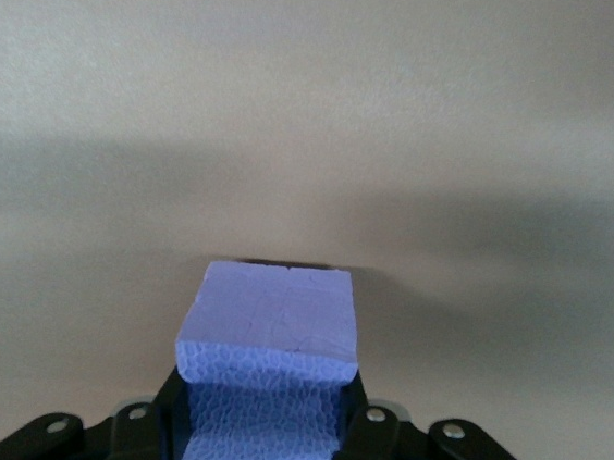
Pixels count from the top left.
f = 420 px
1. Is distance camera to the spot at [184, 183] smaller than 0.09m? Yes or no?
no
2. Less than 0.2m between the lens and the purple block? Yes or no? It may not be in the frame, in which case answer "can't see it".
yes
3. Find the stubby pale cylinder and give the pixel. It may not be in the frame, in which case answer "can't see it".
can't see it
